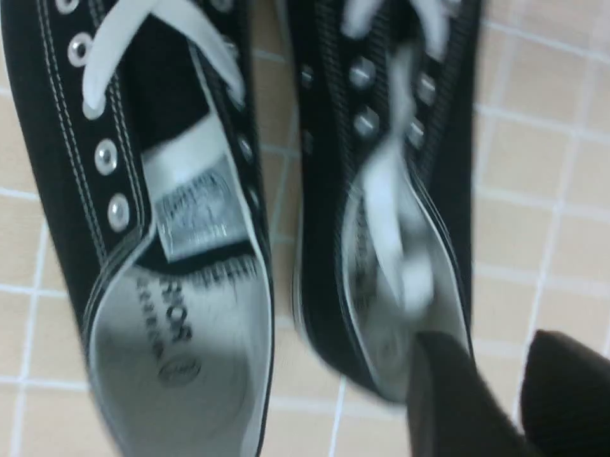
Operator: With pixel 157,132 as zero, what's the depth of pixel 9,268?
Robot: Approx. 67 millimeters
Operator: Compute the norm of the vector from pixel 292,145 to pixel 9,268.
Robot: Approx. 132 millimeters
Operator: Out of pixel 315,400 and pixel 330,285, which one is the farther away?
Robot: Pixel 315,400
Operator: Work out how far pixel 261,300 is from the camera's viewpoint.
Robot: Approx. 194 millimeters
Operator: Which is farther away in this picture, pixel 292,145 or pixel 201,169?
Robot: Pixel 292,145
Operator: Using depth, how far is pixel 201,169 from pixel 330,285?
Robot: Approx. 67 millimeters
